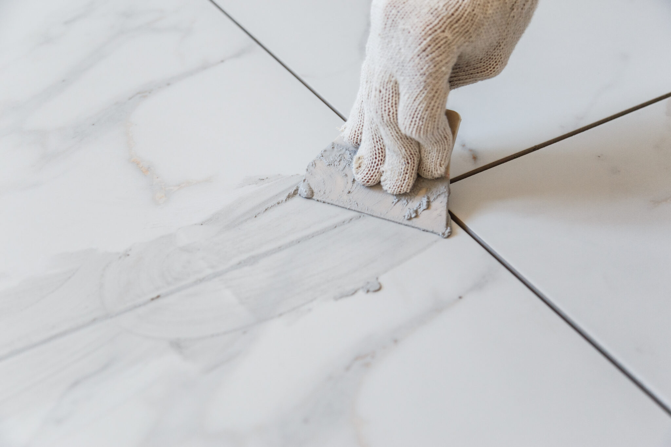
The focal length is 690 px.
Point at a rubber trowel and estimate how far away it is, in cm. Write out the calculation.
Position in the image: (375, 198)
Edges: (305, 174), (446, 204)
Span in pixels = √((446 − 305)² + (204 − 174)²) = 144 px
True span ≈ 11.0 cm
Depth = focal length × true span ÷ span in pixels = 690 × 11.0 ÷ 144 = 52.7 cm
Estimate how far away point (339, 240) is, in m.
0.514
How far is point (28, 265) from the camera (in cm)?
50.7
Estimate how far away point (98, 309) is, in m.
0.480
